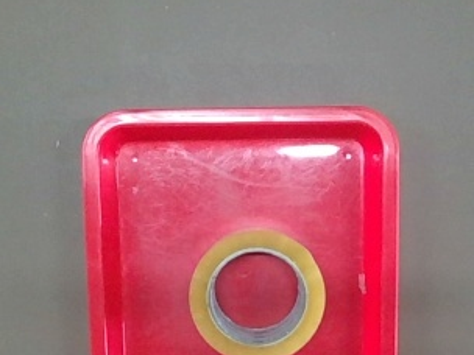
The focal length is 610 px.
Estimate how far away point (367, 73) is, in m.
0.525
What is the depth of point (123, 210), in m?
0.536
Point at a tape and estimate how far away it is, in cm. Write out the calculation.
Position in the image: (247, 344)
Edge pixels: (189, 296), (325, 296)
Apparent size = 325 - 189 = 136 px
Real size ~ 11.3 cm
Depth = focal length * real size / apparent size = 610 * 11.3 / 136 = 50.7 cm
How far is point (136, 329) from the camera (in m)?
0.549
